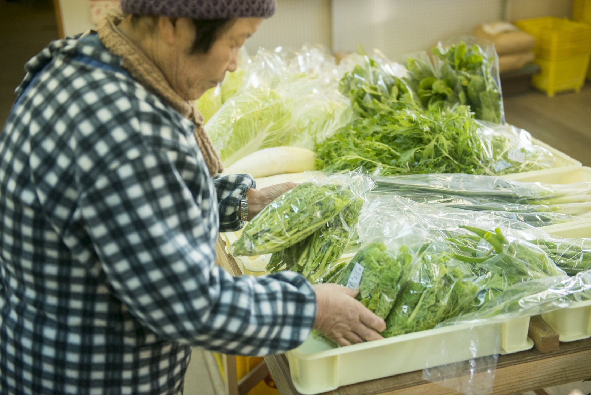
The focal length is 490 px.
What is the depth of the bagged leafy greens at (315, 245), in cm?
124.2
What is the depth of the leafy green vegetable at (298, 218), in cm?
118.6
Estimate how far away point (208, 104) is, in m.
2.63
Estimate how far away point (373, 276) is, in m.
1.05
